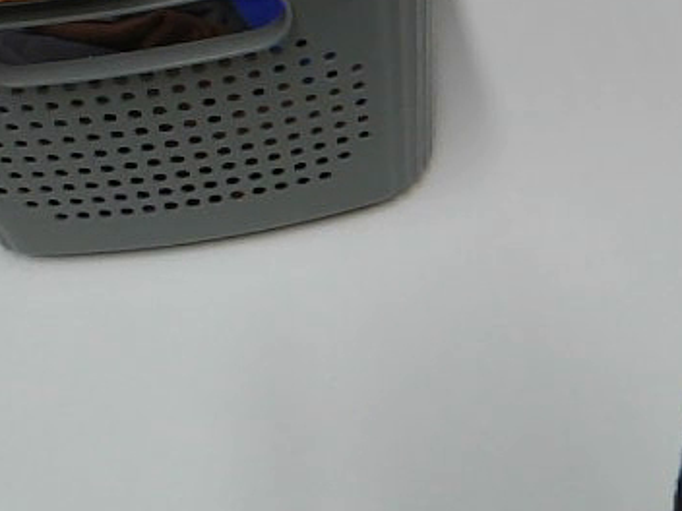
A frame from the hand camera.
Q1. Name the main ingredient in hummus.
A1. chickpeas

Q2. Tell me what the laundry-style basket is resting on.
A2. The basket is on a plain white surface.

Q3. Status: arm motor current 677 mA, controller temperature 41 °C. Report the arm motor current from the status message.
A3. The arm motor current is 677 mA.

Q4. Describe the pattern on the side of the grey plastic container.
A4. rows of small oval holes

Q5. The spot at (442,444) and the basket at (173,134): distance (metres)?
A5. 0.167

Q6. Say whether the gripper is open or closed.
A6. The gripper can't be seen well enough in this photo to tell whether it is open or closed.

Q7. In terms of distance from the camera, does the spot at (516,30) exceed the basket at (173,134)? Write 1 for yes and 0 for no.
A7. 1

